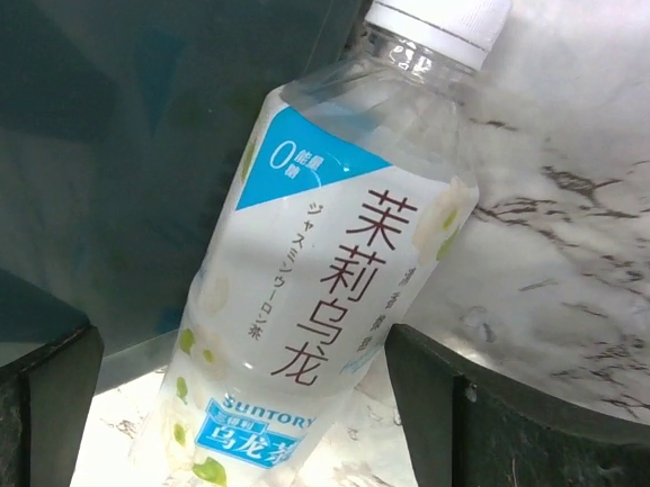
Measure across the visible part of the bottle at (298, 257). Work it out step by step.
Actual span ≈ 5.6 cm
Opposite edges: (217, 226), (411, 302)
Span in pixels = √((411 - 217)² + (302 - 226)²) = 208 px
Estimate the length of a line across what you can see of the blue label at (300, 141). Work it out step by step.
Actual span ≈ 1.9 cm
Opposite edges: (291, 107), (313, 188)
Span in pixels = √((313 - 291)² + (188 - 107)²) = 84 px
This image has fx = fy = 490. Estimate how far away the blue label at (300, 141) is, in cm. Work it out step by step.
Distance from the camera = focal length × actual span / span in pixels = 490 × 1.9 / 84 = 11.1 cm
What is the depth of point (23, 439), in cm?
10.1
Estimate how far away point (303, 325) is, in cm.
12.9
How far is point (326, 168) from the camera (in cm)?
11.1
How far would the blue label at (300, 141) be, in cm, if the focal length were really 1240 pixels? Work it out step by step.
Distance from the camera = focal length × actual span / span in pixels = 1240 × 1.9 / 84 = 28.0 cm
